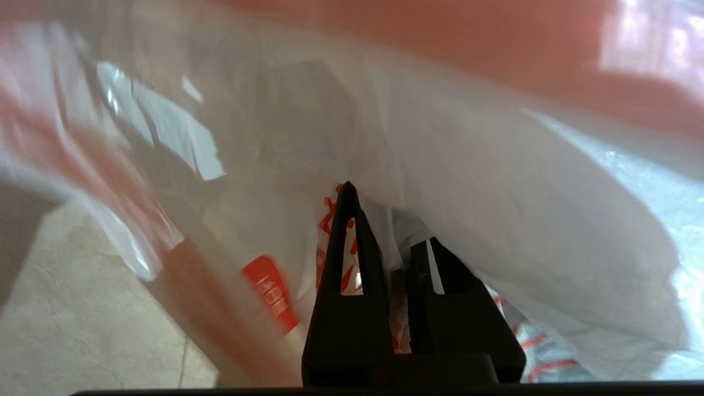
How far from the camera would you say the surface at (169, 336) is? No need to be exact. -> Roughly 43 centimeters from the viewpoint.
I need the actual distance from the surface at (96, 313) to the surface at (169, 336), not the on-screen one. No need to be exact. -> About 8 centimeters apart.
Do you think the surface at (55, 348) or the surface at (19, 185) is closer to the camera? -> The surface at (19, 185), I think.
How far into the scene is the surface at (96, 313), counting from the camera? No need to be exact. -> It's 41 centimeters away.
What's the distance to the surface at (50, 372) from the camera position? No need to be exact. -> Depth: 43 centimeters.
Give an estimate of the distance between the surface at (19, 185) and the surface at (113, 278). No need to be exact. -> Just about 13 centimeters.
